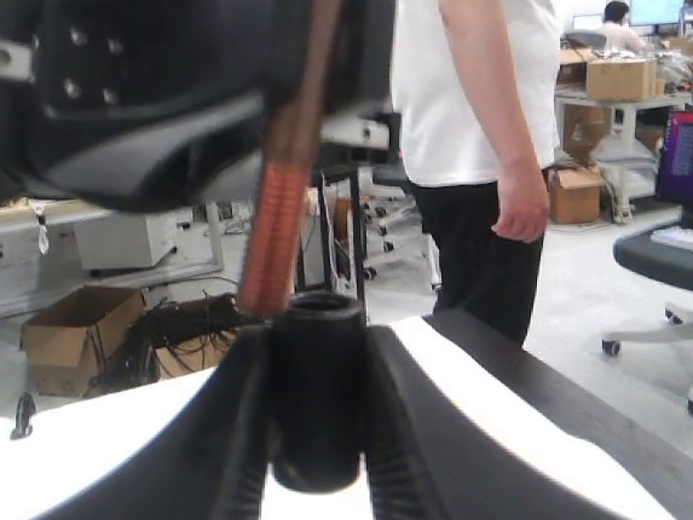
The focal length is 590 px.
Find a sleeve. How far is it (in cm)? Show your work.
Pixel: (317, 357)
Opposite edges: (319, 292), (319, 492)
Size in the image = 492 − 292 = 200 px
Actual size ≈ 3.5 cm
Distance = focal length × actual size / size in the image = 590 × 3.5 / 200 = 10.3 cm
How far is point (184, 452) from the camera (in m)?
0.07
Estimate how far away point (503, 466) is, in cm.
7.1
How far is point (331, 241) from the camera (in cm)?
256.1
